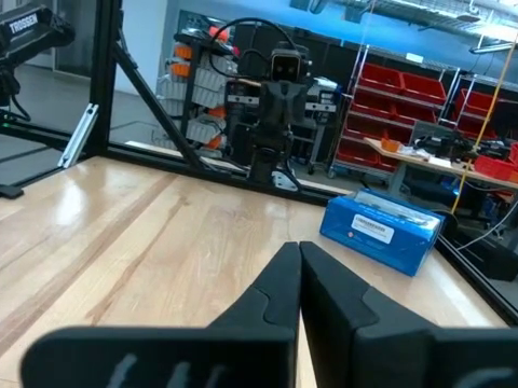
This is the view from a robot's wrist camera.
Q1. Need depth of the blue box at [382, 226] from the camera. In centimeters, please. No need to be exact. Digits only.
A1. 54

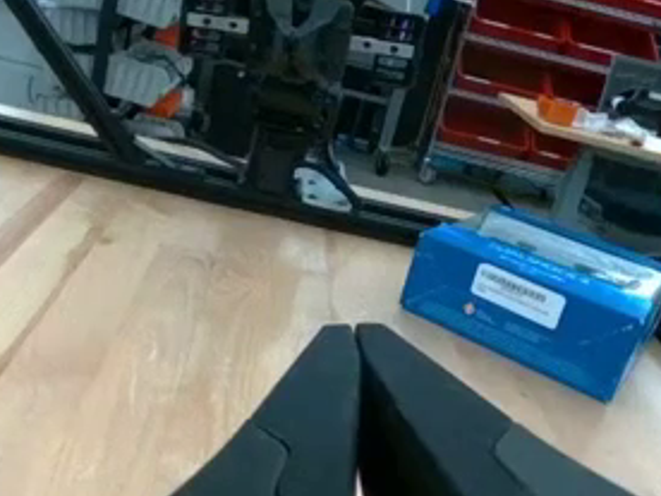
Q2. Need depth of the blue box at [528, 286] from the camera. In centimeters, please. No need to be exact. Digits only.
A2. 54

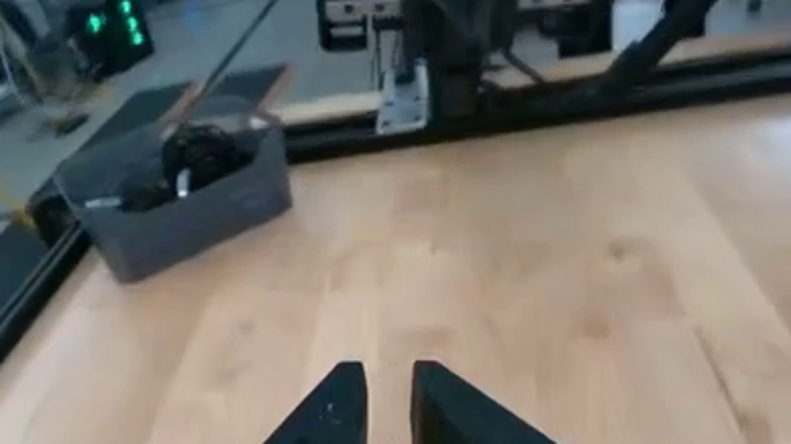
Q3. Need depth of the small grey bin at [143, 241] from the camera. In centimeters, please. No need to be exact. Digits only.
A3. 55

